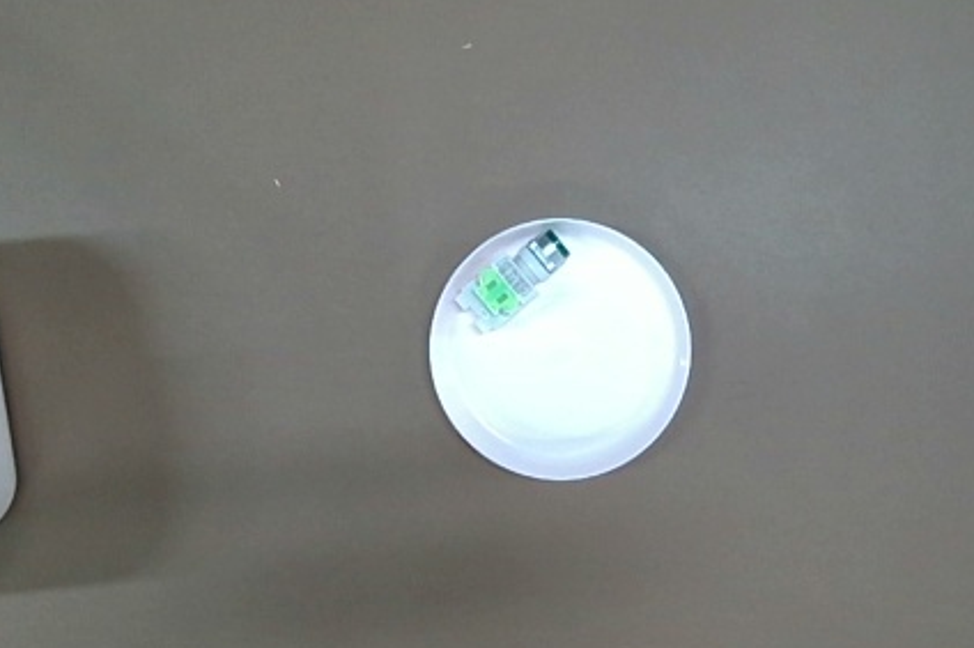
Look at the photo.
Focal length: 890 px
Do you know how wide the white plate is? Roughly is fine. Answer: About 186 mm
Tell me the distance from the viewpoint to the white plate. Roughly is fine. Answer: About 645 mm
